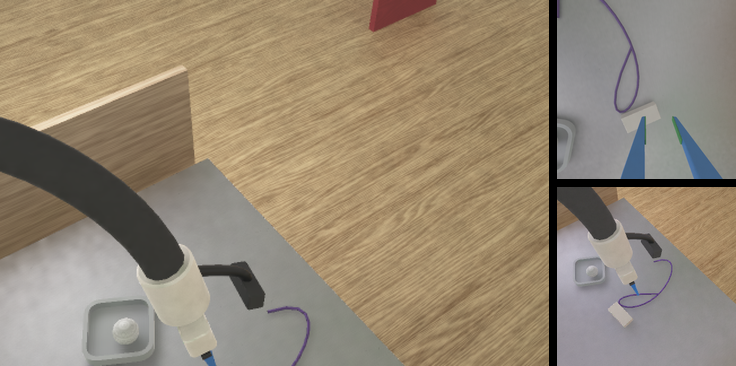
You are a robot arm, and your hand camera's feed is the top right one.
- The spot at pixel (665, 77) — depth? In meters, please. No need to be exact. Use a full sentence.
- The distance from the camera to the spot at pixel (665, 77) is 0.28 meters.
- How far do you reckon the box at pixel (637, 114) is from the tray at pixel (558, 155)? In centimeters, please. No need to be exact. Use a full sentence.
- The real-world distance between the box at pixel (637, 114) and the tray at pixel (558, 155) is approximately 20 centimeters.
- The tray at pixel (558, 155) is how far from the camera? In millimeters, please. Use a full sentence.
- From the lens, the tray at pixel (558, 155) is about 262 millimeters away.
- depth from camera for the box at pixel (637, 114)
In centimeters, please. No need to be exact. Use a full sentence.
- Measured from the camera, the box at pixel (637, 114) is 26 centimeters away.
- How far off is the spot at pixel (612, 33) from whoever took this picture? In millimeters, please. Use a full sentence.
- Along the camera's viewing axis, the spot at pixel (612, 33) is 240 millimeters out.
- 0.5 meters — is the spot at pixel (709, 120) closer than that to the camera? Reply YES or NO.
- YES
